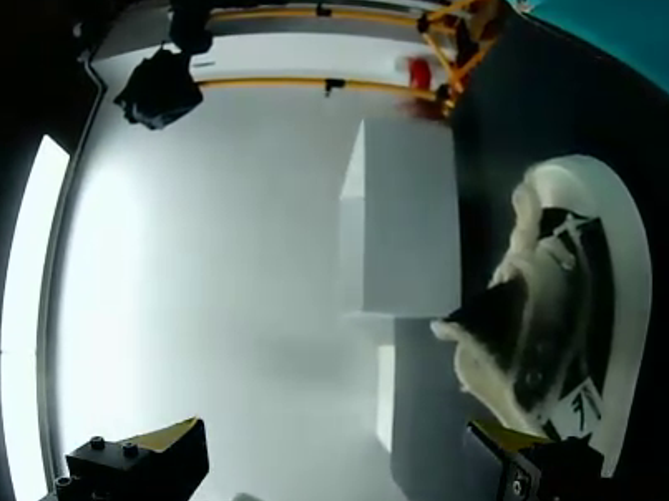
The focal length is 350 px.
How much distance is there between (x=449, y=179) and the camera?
1.632ft

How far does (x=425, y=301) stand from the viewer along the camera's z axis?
458 mm

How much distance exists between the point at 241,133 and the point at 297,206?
587 millimetres

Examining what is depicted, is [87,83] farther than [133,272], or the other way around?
[87,83]

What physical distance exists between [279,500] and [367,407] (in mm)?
646

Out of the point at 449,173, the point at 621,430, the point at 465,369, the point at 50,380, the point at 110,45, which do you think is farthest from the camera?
the point at 110,45

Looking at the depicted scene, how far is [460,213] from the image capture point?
48.4 cm

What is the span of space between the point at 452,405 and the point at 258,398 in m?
1.270

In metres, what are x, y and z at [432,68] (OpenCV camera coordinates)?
(0.652, -1.269, 2.120)

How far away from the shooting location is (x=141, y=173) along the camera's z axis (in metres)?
1.815

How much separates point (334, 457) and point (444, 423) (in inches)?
48.09

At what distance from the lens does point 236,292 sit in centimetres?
164.6

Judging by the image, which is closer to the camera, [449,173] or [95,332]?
[449,173]

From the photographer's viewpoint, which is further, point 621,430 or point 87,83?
point 87,83

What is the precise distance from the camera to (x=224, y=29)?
5.937ft

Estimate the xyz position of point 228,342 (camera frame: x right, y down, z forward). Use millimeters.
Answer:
(-507, 426, 1574)

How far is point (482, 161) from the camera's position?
417 millimetres

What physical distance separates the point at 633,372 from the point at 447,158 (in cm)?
41.5

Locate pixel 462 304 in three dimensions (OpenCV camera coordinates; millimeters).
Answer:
(177, 71, 461)

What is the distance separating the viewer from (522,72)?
0.307 m

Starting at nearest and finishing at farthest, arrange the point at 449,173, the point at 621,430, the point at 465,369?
the point at 621,430, the point at 465,369, the point at 449,173

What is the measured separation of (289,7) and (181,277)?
1693mm

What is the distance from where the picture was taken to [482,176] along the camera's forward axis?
0.419 meters
